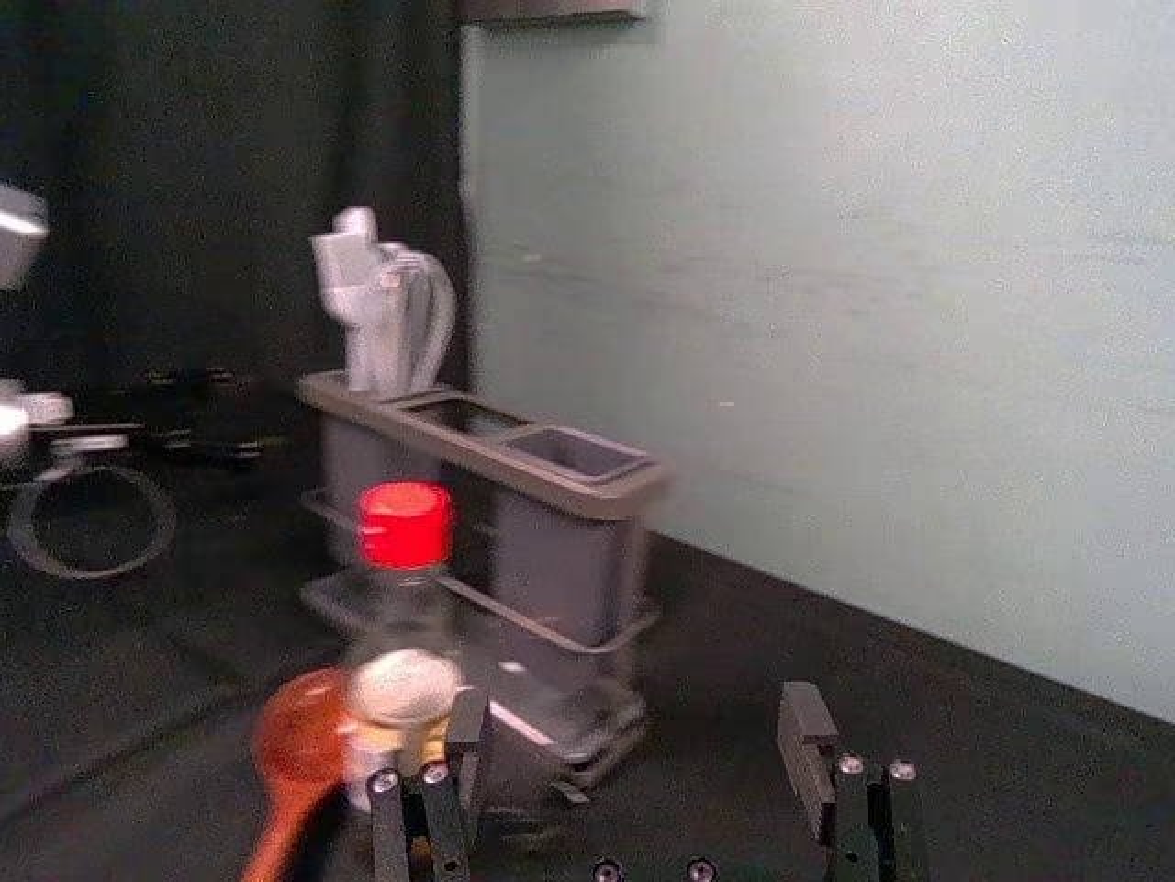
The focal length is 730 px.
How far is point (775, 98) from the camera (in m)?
0.782
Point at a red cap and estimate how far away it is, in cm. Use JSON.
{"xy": [406, 519], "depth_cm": 25.4}
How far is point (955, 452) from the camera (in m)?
0.768
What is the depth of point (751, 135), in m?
0.807
